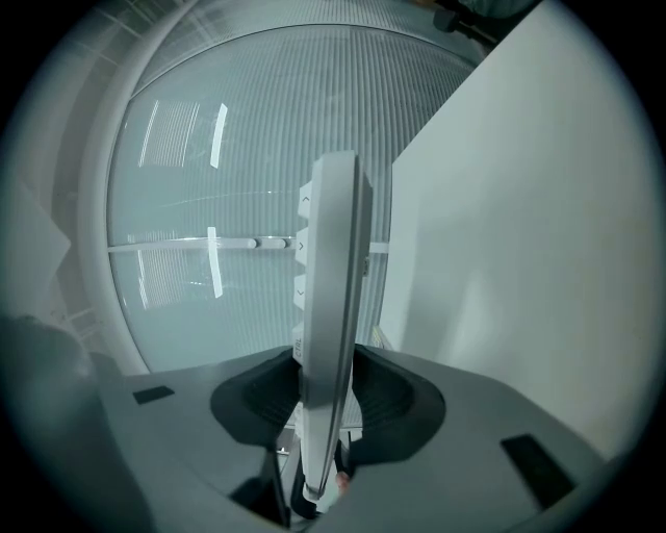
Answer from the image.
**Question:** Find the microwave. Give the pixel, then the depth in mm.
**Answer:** not visible

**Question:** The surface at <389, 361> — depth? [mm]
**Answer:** 71mm

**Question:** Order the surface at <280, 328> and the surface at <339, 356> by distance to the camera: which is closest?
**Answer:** the surface at <339, 356>

